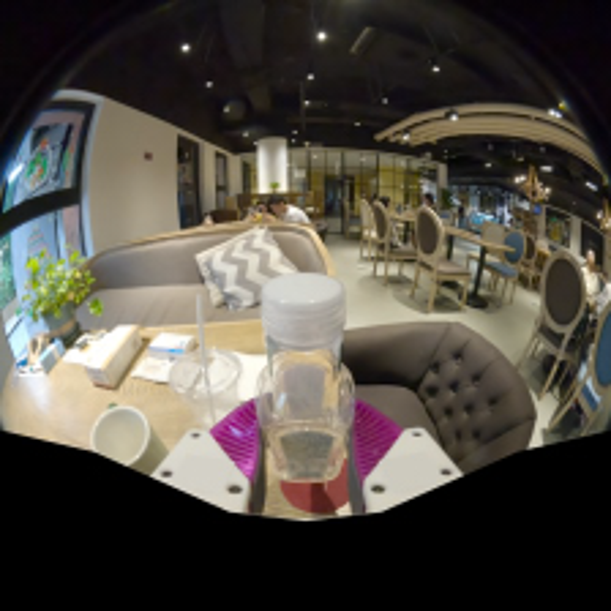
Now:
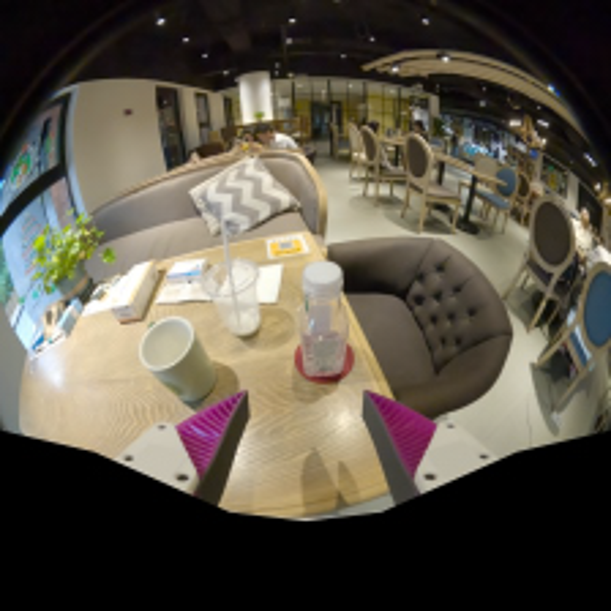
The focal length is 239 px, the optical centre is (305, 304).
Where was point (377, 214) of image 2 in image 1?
[386, 294]
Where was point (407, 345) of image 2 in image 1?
hidden
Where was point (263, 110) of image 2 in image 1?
[278, 180]
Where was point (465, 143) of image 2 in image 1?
[471, 213]
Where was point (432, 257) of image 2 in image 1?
[449, 343]
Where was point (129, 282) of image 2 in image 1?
[108, 343]
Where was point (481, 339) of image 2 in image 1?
[503, 430]
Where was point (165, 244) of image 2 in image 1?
[163, 307]
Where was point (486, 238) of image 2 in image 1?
[495, 311]
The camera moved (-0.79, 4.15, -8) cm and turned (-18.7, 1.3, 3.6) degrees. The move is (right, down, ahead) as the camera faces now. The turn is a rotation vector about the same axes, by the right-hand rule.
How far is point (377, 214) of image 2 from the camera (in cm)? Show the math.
Match in image 1: (386, 294)
Lens distortion: too large to triangulate
Estimated depth ≈ 242.4 cm
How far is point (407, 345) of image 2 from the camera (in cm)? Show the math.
Match in image 1: hidden, so can't triangulate
Estimated depth ≈ 66.7 cm
